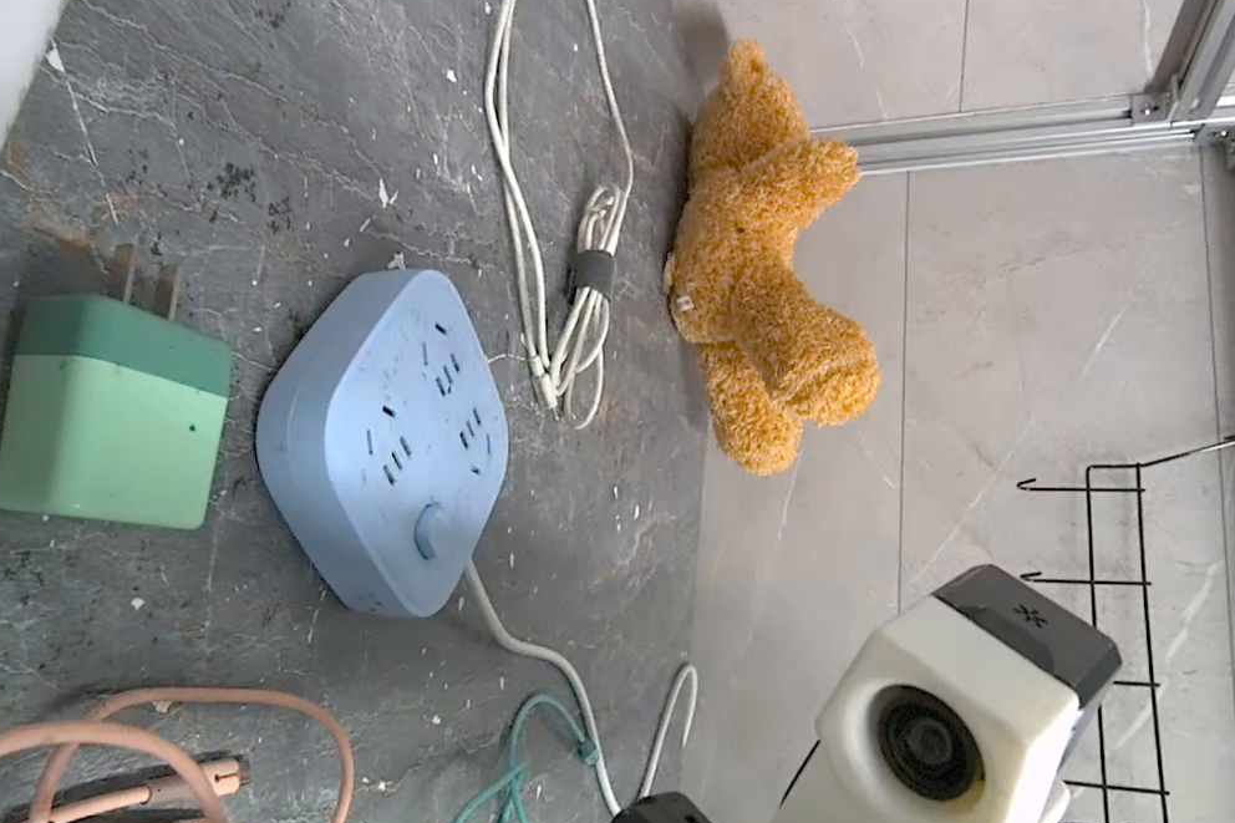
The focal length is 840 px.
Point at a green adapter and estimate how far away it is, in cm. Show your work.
Position in the image: (115, 405)
Edge pixels: (96, 518), (133, 307)
Span in pixels = sqrt((133 - 96)^2 + (518 - 307)^2) = 214 px
Real span: about 4.5 cm
Distance = focal length * real span / span in pixels = 840 * 4.5 / 214 = 17.7 cm
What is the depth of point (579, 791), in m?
0.506
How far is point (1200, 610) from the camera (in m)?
0.667
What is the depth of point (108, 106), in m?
0.210
